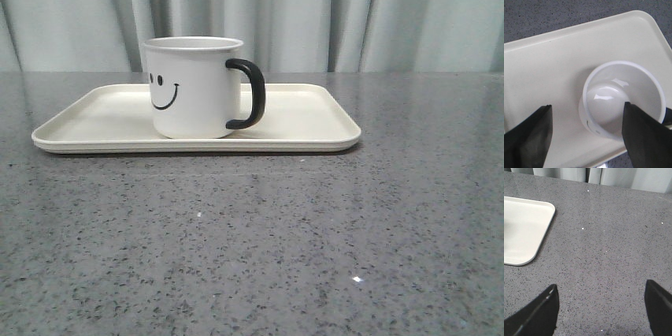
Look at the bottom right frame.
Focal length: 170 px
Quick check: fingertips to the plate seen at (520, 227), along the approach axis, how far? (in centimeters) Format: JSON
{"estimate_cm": 33.9}
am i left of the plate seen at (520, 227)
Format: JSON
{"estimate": false}
